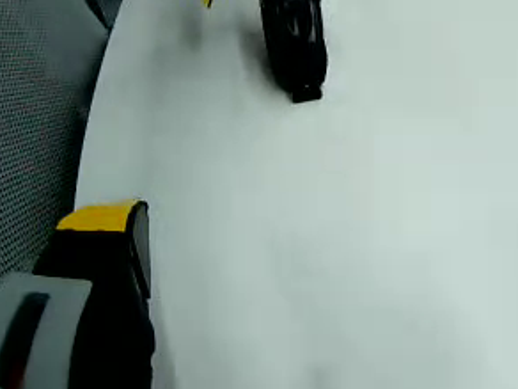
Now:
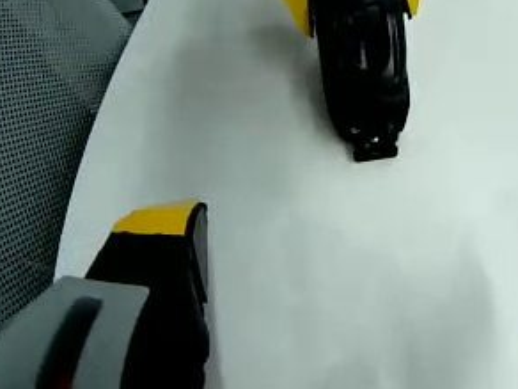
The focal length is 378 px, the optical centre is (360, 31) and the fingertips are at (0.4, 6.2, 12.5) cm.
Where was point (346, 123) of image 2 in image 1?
[289, 78]
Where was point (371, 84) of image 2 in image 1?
[301, 48]
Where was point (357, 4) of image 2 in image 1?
out of view
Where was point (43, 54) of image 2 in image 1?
[33, 61]
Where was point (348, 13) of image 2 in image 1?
out of view
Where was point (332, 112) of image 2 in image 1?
[279, 72]
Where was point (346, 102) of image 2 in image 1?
[288, 62]
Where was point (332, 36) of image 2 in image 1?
[274, 18]
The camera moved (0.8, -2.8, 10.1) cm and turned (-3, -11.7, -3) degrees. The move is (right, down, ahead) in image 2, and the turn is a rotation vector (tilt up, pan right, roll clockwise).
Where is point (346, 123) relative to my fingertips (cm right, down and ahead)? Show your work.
Same point in image 1: (289, 78)
Lens distortion: small
Without the rotation = (289, 78) rotated by (3, 11.7, 3) degrees = (365, 56)
Disparity in y = 56 - 123 = -67 px
Pixels from centre = 56 - 31 = 25 px
Depth = (focal length * move down - pixels from centre * move ahead) / disparity = (378 * (-2.8) - 25 * 10.1) / (-67) = (-1058.4 - 252.5) / (-67) = -1310.9 / (-67) = 19.6 cm
Right of the camera = (x - centre x) * depth / focal length = (346 - 360) * 19.6 / 378 = -0.7 cm
Down from the camera = (y - centre y) * depth / focal length = (123 - 31) * 19.6 / 378 = 4.8 cm
From the fingertips = (right, down, depth) - fingertips = (-0.7, 4.8, 19.6) - (0.4, 6.2, 12.5) = (-1.1, -1.4, 7.1) cm
Between the fingers? no
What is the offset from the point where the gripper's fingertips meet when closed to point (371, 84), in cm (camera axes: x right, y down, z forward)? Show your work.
Same point in image 1: (301, 48)
Lens distortion: small
Without the rotation = (301, 48) rotated by (3, 11.7, 3) degrees = (378, 27)
Disparity in y = 27 - 84 = -57 px
Pixels from centre = 27 - 31 = -4 px
Depth = (focal length * move down - pixels from centre * move ahead) / disparity = (378 * (-2.8) - (-4) * 10.1) / (-57) = (-1058.4 - (-40.4)) / (-57) = -1018 / (-57) = 17.9 cm
Right of the camera = (x - centre x) * depth / focal length = (371 - 360) * 17.9 / 378 = 0.5 cm
Down from the camera = (y - centre y) * depth / focal length = (84 - 31) * 17.9 / 378 = 2.5 cm
From the fingertips = (right, down, depth) - fingertips = (0.5, 2.5, 17.9) - (0.4, 6.2, 12.5) = (0.1, -3.7, 5.4) cm
Between the fingers? no
